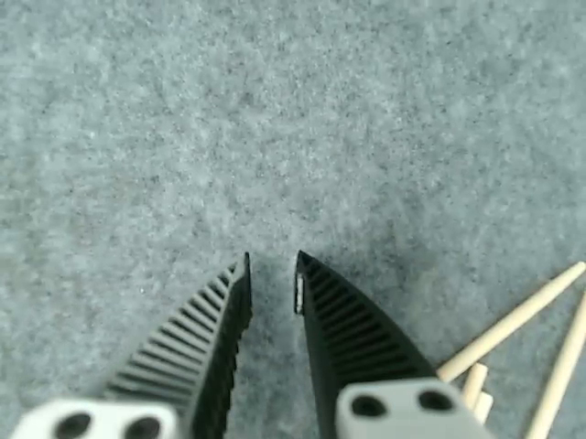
[INFO] depth at the surface at (362, 353): 8.7 cm
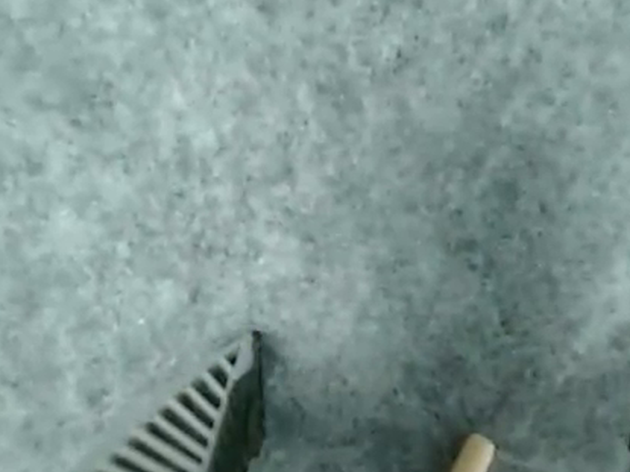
[INFO] depth at the surface at (389, 412): 13.9 cm
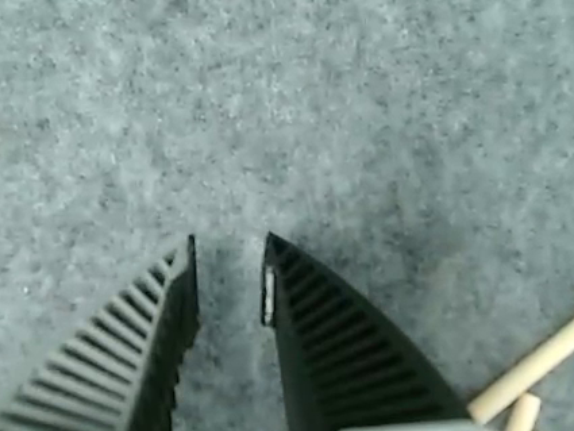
[INFO] depth at the surface at (571, 230): 15.5 cm
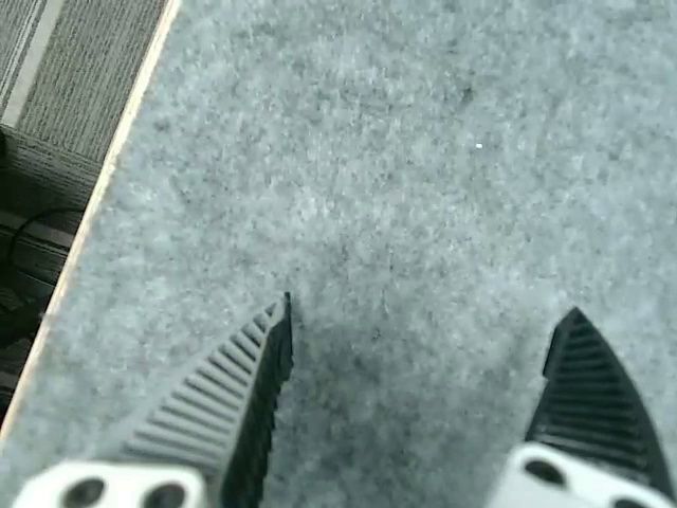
[INFO] depth at the surface at (110, 116): 91.3 cm
